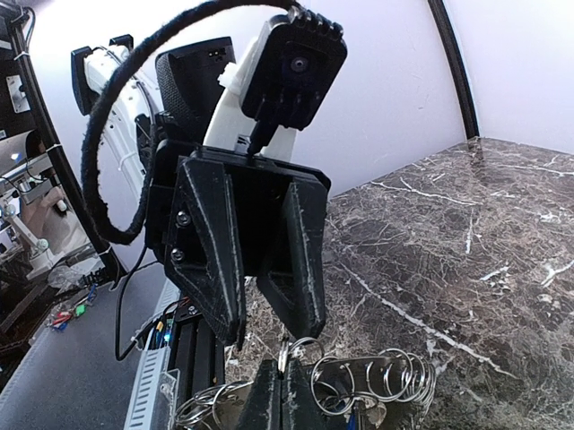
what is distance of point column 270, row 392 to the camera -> Its depth is about 2.8 inches.
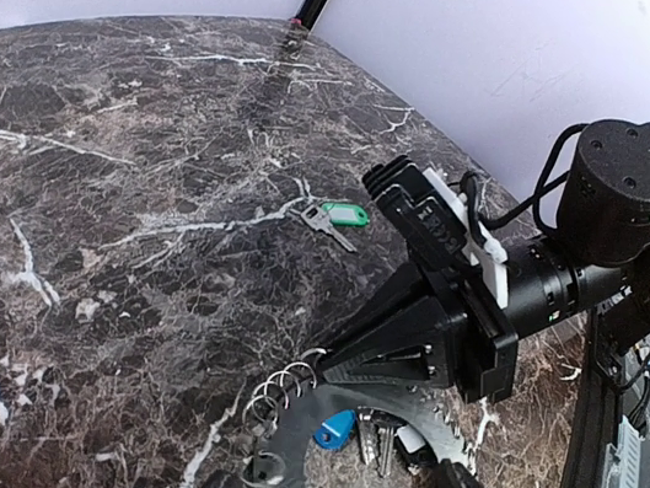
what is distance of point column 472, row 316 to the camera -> Its depth is about 8.1 inches.
